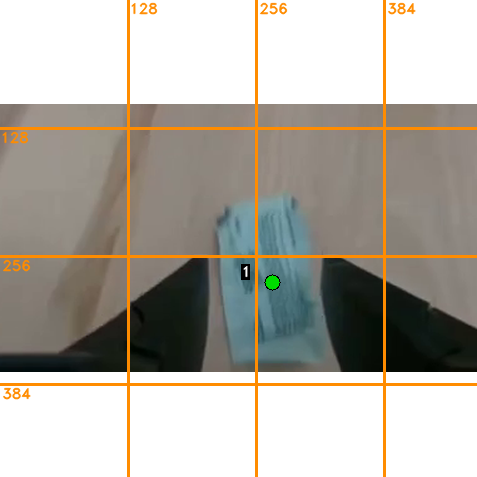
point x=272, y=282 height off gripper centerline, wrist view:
1.8 centimeters down
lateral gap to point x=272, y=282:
0.6 centimeters to the right
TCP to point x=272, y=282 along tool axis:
2.4 centimeters
